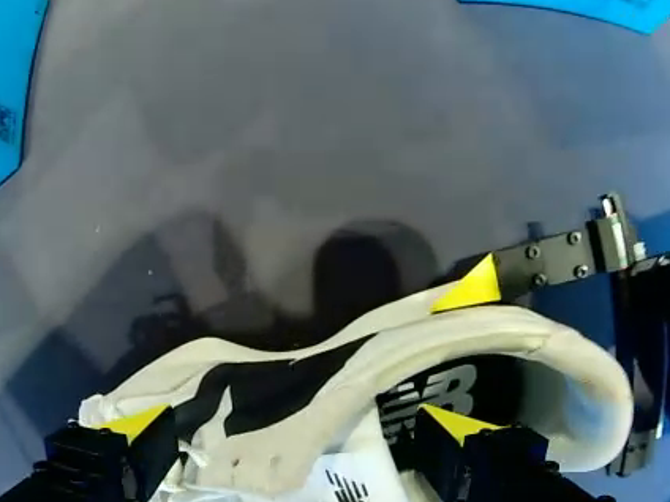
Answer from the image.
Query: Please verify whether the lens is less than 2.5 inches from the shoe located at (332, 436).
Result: no
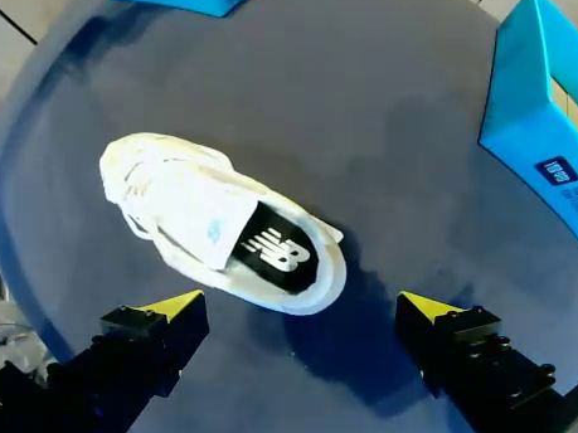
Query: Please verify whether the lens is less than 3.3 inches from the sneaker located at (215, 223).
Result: no
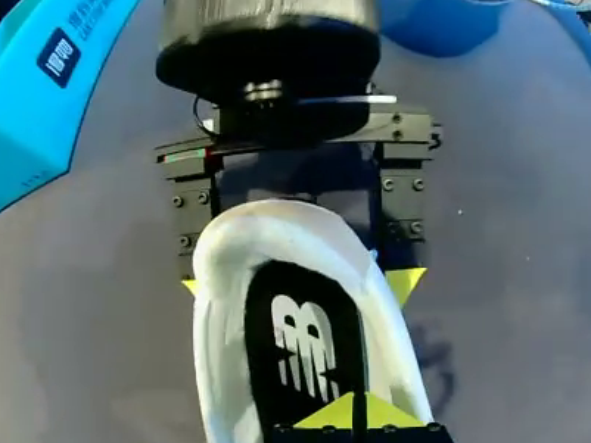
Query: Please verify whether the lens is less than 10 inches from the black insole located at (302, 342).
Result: yes
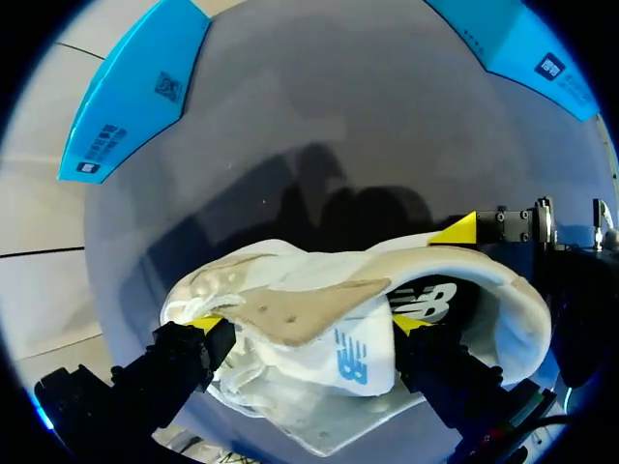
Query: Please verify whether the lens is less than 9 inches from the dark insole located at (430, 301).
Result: yes
